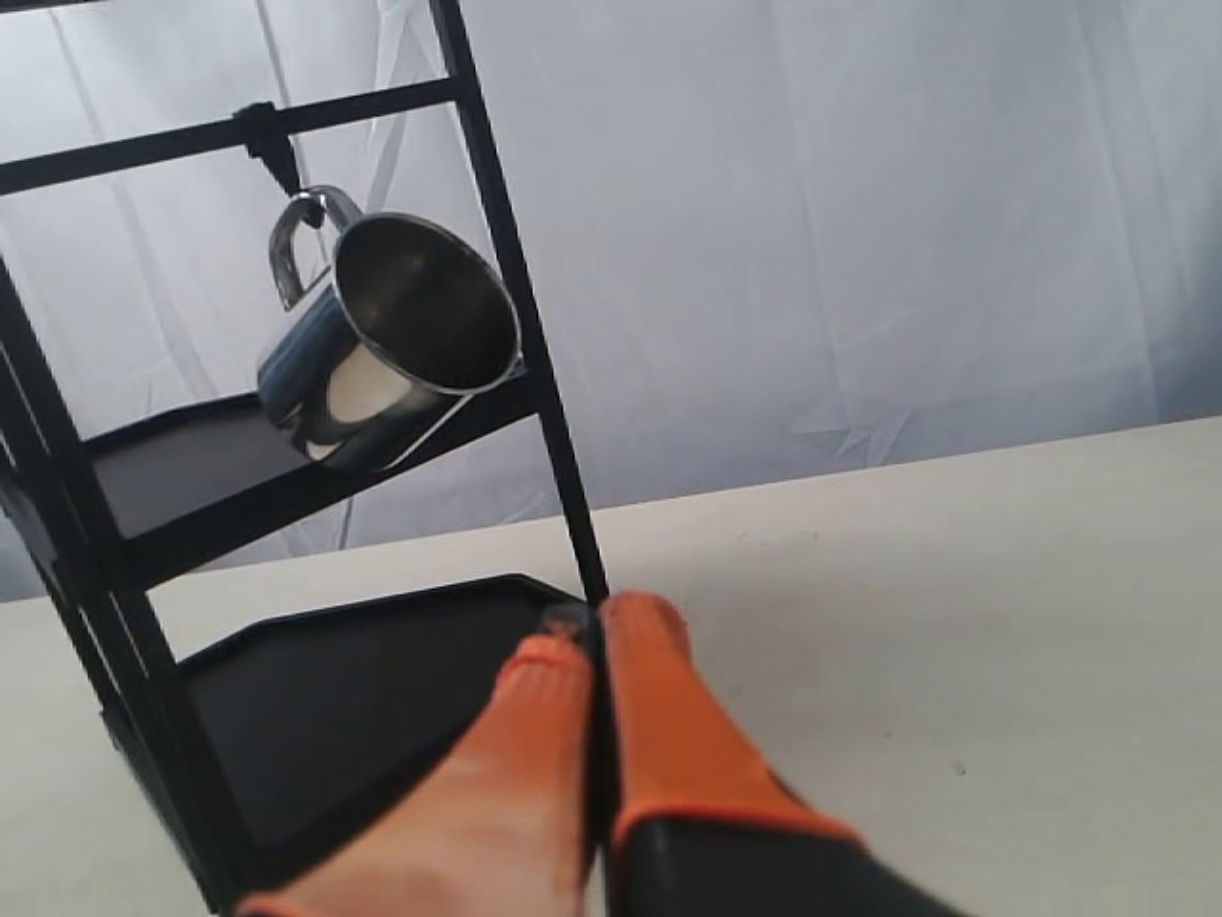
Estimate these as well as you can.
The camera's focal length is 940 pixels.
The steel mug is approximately 90 mm in width.
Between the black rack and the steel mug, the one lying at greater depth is the black rack.
